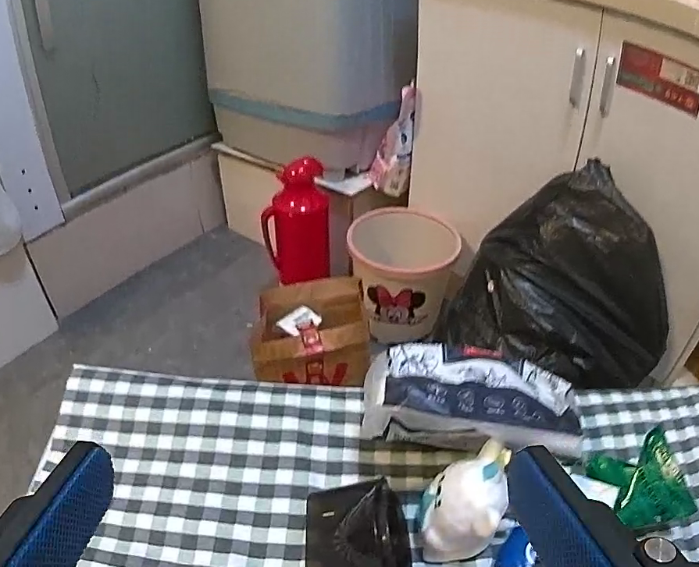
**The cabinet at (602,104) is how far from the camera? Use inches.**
27.1 in

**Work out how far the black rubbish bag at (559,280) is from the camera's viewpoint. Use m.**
0.750 m

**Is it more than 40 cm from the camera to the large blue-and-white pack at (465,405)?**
no

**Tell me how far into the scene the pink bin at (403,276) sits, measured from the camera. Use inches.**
36.2 in

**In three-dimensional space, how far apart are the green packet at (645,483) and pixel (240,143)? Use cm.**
117.5 cm

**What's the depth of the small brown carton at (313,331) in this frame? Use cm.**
75.5 cm

